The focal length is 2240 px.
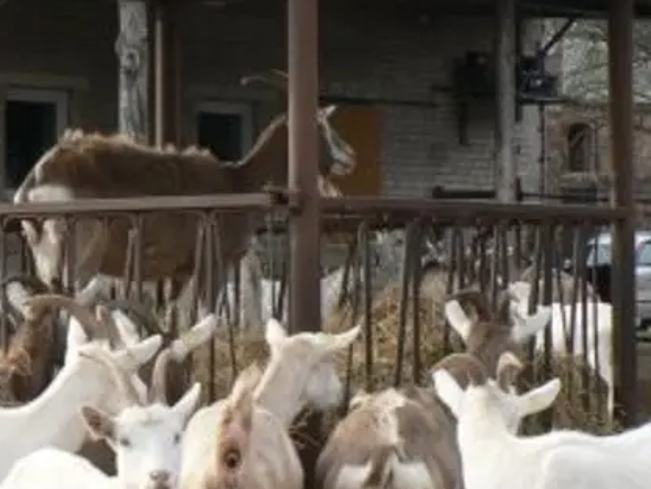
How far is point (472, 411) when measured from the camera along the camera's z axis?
758 centimetres

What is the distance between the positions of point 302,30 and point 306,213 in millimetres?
796

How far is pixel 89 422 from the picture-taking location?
719cm

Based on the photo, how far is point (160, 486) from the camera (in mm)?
6943

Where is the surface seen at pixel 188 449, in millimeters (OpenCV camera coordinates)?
(-516, 769, 8417)

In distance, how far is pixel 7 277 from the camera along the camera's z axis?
11763 millimetres

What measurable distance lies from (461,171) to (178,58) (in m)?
12.7

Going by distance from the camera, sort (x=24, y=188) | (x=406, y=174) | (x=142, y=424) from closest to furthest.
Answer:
(x=142, y=424) < (x=24, y=188) < (x=406, y=174)

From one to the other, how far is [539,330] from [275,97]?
1387 cm

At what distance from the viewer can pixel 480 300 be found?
10.7 metres

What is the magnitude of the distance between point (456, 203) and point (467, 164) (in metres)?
16.0

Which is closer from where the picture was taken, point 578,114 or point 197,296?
point 197,296

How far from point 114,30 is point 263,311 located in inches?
364

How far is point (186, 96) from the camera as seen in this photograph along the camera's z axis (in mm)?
23383

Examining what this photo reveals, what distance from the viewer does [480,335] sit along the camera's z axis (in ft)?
34.8

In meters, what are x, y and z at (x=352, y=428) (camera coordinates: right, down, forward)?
(0.10, 0.72, 8.78)

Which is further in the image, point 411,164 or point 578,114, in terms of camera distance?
point 578,114

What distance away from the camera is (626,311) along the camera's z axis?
12.1 metres

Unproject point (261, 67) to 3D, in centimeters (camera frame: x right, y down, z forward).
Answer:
(-69, -190, 2414)

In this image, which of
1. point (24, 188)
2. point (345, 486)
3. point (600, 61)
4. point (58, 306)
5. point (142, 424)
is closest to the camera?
point (142, 424)

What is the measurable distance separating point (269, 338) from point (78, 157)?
426 cm

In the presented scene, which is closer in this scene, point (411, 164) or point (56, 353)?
point (56, 353)

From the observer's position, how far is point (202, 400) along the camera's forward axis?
10.4m
